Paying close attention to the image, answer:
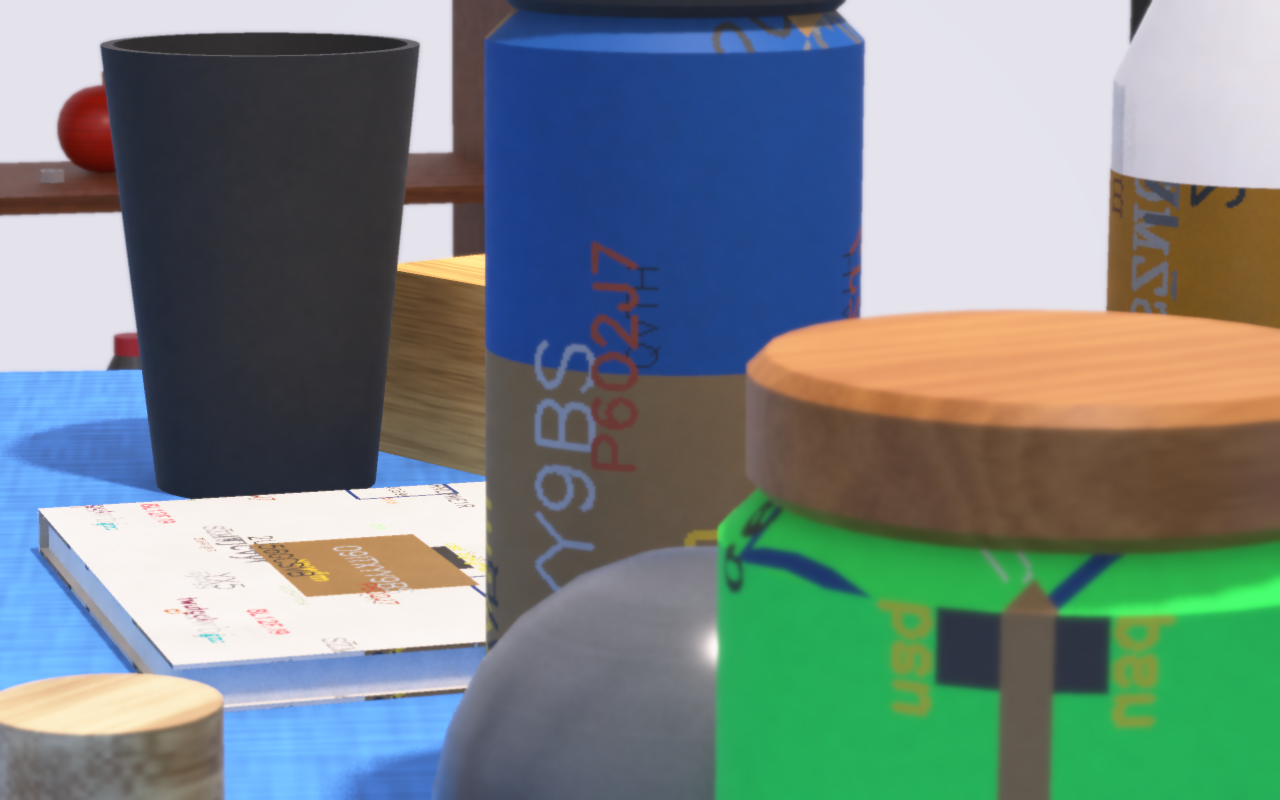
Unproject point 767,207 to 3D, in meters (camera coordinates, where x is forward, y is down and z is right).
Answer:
(0.563, -0.030, 0.020)

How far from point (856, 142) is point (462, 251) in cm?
220.7

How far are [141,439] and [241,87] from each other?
0.469ft

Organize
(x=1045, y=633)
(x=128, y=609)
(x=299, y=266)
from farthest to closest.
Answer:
1. (x=299, y=266)
2. (x=128, y=609)
3. (x=1045, y=633)

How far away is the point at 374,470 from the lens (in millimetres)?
891

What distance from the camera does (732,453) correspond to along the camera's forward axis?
1.862ft

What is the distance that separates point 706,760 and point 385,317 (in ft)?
1.44

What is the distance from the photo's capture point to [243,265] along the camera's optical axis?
2.798 feet

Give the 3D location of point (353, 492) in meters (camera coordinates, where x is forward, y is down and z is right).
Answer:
(0.833, 0.021, -0.066)

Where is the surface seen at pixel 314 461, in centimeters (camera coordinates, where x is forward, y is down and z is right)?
(87.0, 1.5, -7.8)

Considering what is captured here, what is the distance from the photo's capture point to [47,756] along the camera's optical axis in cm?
47.5

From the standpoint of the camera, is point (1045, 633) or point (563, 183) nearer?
point (1045, 633)

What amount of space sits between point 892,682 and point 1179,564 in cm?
3.1

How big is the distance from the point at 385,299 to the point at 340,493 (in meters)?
0.07

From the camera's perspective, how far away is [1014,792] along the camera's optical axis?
1.172 ft

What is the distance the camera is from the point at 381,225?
869 millimetres

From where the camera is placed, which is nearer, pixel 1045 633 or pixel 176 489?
pixel 1045 633

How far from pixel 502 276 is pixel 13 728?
0.438ft

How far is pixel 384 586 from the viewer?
738mm

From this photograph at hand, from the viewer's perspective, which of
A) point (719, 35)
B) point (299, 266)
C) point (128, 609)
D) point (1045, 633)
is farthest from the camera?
point (299, 266)

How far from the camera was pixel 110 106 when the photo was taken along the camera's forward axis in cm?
86.8

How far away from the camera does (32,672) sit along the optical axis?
70.7cm
